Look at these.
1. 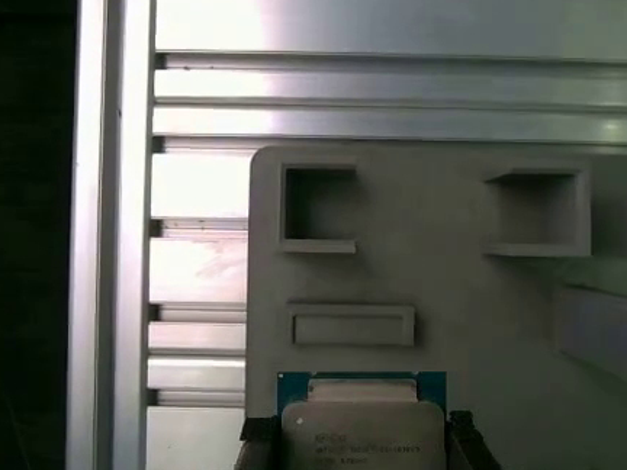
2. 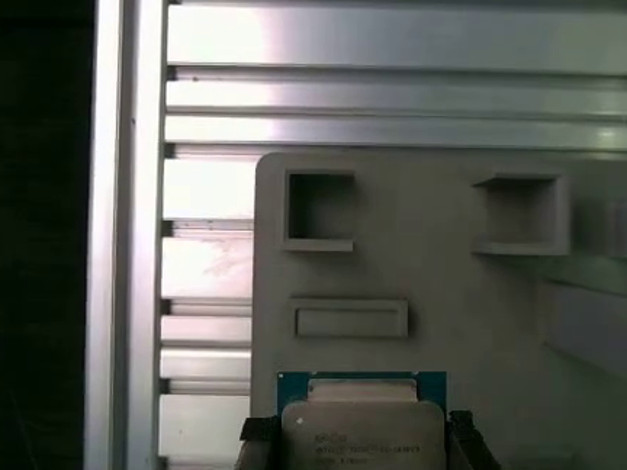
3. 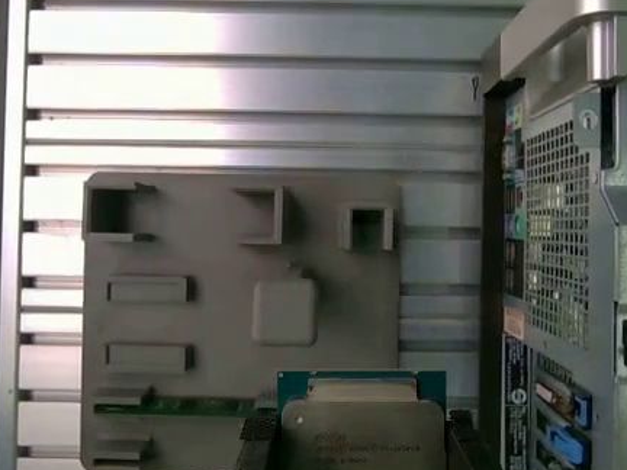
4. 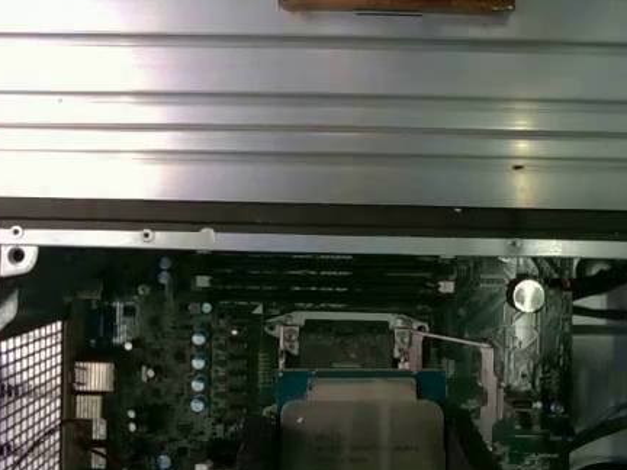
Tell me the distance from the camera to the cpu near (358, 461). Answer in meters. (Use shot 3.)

0.150

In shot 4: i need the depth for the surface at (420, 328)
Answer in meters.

0.360

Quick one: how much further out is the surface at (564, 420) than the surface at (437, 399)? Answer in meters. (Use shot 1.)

0.107

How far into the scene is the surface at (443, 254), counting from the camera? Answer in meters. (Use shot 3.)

0.406

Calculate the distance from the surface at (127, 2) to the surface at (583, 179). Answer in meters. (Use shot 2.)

0.251

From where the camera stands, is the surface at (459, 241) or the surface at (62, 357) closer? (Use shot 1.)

surface at (459, 241)

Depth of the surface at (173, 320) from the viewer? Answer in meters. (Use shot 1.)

0.277

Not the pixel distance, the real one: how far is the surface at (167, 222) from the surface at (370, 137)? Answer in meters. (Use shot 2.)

0.113

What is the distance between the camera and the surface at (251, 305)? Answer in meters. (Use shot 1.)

0.267

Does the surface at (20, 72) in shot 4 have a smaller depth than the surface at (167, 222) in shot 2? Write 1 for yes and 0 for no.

0

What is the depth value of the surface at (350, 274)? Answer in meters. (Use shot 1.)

0.266

